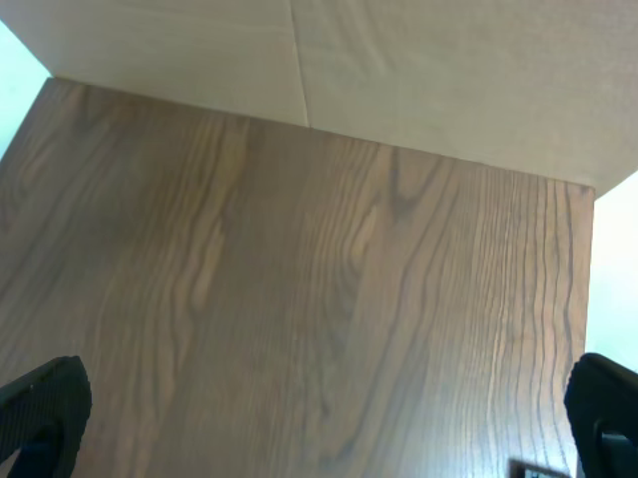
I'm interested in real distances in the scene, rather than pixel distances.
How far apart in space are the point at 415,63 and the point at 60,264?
496 mm

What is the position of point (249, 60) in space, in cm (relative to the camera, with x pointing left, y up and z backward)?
(8.1, 20.8, -50.2)

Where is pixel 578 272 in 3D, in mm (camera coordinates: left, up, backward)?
(-319, -42, -518)

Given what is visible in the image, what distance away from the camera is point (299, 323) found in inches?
20.43

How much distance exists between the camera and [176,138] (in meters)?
0.614

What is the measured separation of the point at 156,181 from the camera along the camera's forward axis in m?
0.593

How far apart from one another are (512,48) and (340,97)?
204 millimetres

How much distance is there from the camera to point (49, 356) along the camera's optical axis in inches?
20.61

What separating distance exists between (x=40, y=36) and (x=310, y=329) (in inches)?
20.58

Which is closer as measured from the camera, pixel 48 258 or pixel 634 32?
pixel 634 32

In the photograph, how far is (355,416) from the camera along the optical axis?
18.94 inches

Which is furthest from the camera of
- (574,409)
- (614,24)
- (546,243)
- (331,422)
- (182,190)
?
(182,190)

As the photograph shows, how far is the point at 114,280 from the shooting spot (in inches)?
21.65

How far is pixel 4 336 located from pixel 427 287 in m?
0.521

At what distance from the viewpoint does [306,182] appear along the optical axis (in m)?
0.579

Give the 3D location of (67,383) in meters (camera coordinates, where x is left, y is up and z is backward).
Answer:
(0.054, -0.031, -0.094)

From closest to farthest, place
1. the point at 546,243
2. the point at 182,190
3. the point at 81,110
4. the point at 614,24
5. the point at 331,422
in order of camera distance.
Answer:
the point at 614,24
the point at 331,422
the point at 546,243
the point at 182,190
the point at 81,110

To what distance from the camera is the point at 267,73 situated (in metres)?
0.516

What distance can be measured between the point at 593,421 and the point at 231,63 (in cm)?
52.1

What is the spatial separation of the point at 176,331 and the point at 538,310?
1.430 feet

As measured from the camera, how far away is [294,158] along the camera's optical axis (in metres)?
0.592

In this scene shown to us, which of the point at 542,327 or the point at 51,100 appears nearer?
the point at 542,327

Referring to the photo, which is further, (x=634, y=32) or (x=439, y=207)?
(x=439, y=207)
